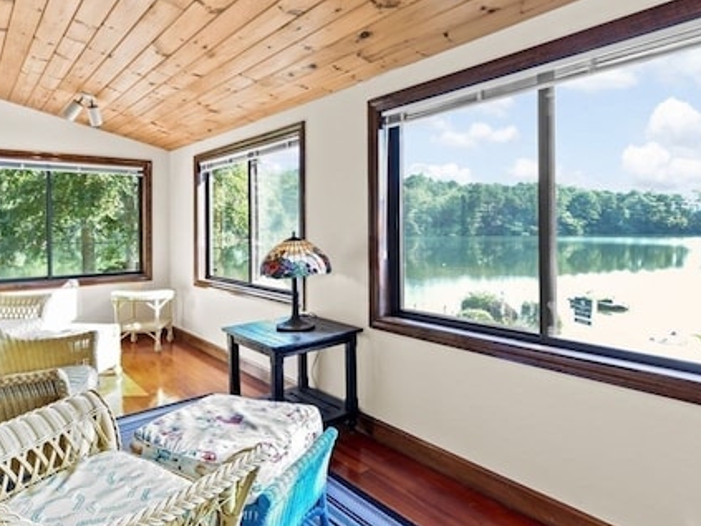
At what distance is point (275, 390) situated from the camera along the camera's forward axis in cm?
264

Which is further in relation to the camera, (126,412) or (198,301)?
(198,301)

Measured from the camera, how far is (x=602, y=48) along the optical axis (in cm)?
187

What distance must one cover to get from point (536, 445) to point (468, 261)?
87cm

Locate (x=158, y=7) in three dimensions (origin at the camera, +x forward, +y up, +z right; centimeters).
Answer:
(218, 116, -87)

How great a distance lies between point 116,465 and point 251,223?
289 cm

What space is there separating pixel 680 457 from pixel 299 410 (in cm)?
134

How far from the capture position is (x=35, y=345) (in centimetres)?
261

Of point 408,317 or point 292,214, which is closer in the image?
point 408,317

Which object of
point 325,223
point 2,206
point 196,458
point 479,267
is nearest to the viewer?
point 196,458

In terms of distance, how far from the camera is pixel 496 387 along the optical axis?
90.0 inches

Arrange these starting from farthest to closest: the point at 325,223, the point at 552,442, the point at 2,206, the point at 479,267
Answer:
1. the point at 2,206
2. the point at 325,223
3. the point at 479,267
4. the point at 552,442

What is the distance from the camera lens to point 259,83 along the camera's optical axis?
9.89 feet

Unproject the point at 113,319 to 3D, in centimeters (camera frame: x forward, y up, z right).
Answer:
(511, -57, -245)

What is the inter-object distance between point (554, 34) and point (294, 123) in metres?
1.85

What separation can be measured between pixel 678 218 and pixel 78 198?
502 cm

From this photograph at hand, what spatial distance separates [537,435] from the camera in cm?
215

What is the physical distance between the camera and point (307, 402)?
3.04 m

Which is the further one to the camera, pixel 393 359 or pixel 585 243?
pixel 393 359

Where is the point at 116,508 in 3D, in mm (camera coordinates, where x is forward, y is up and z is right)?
(1347, -646, -621)

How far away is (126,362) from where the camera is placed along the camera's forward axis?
4391 mm

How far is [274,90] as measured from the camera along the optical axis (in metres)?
3.10

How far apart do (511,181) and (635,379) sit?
95cm
